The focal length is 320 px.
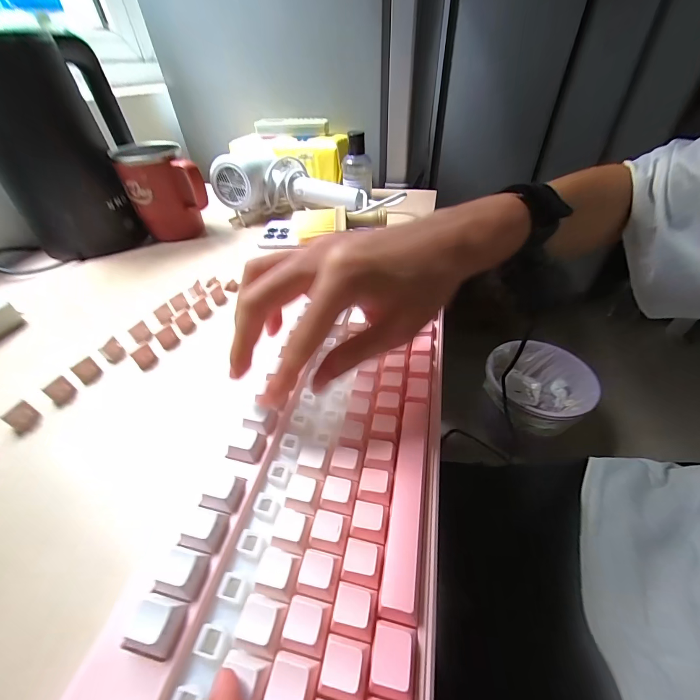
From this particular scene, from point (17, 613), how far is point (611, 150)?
1861mm

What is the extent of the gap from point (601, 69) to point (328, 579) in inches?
62.94

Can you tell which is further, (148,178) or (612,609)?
(148,178)

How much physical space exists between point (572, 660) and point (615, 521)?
0.132m

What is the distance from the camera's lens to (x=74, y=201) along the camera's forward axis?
1.312ft

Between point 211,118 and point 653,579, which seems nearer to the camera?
point 653,579

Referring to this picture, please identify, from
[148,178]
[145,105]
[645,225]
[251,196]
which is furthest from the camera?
[145,105]

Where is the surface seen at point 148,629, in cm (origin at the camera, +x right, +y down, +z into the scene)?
(-8.1, 11.2, 12.9)

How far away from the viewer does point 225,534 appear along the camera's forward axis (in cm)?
16.3

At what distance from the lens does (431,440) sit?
207 millimetres

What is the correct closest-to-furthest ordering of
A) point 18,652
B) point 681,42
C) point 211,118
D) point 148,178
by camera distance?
point 18,652, point 148,178, point 211,118, point 681,42

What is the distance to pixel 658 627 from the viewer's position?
27.1cm

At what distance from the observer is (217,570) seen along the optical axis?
0.497 feet

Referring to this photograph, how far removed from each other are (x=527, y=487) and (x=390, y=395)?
0.954ft

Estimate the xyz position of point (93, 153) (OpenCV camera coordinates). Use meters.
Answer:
(-0.330, -0.253, 0.414)

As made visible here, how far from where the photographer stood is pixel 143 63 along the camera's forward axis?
0.709 m

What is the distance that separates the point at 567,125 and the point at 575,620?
1.500m

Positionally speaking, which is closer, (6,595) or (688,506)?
(6,595)

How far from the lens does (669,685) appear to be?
9.76 inches

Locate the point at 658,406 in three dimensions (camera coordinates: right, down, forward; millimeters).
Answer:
(1122, 204, 1169)

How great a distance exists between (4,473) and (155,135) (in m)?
0.698

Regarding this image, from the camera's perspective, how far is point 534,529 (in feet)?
1.206

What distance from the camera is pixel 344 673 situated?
124mm
